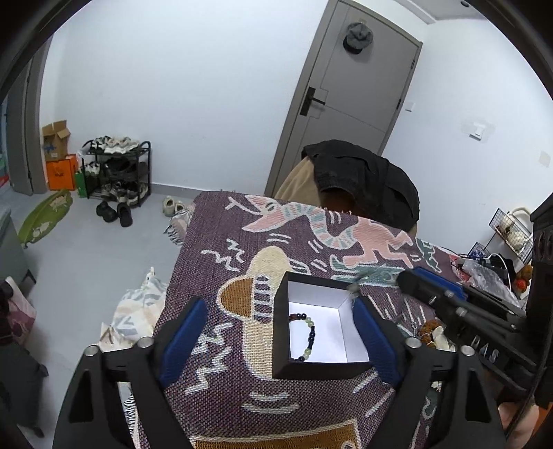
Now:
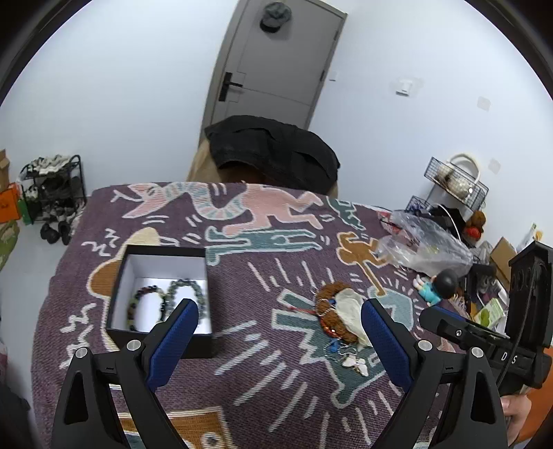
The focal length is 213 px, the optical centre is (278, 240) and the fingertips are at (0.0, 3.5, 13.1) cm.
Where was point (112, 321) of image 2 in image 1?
[289, 351]
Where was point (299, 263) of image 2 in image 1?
[402, 299]
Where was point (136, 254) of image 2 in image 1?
[293, 281]
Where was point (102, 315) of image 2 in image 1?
[243, 338]
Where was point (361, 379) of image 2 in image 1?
[439, 398]
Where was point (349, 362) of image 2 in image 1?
[435, 384]
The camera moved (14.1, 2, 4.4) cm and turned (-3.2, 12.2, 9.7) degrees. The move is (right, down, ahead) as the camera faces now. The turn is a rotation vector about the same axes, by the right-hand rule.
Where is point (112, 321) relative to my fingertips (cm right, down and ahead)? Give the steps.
Same point in image 1: (289, 351)
Lens distortion: too large to triangulate
Depth: about 14.4 cm
Right of the camera: about -15.6 cm
Down from the camera: about 7.6 cm
Offset = (right, down, depth) - fingertips = (-15.6, 7.6, 14.4) - (0.0, 3.5, 13.1) = (-15.6, 4.1, 1.3) cm
Would the fingertips close on that exact spot? no
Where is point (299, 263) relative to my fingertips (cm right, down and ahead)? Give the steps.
Same point in image 1: (402, 299)
Lens distortion: too large to triangulate
Depth: about 36.3 cm
Right of the camera = (x - centre x) * depth / focal length = (299 - 278) * 36.3 / 213 = 3.6 cm
Down from the camera = (y - centre y) * depth / focal length = (263 - 240) * 36.3 / 213 = 3.9 cm
Offset = (right, down, depth) - fingertips = (3.6, 3.9, 36.3) - (0.0, 3.5, 13.1) = (3.6, 0.4, 23.2) cm
Would the fingertips close on that exact spot? no
